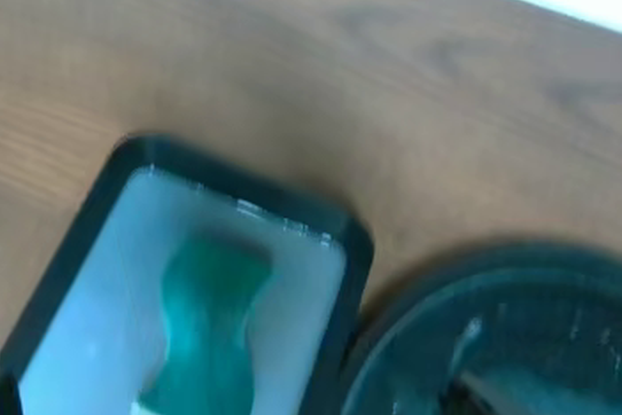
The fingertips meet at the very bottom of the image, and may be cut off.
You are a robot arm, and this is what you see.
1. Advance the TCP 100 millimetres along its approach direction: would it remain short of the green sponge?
yes
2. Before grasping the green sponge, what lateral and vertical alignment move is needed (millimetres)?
21 left, then 185 down
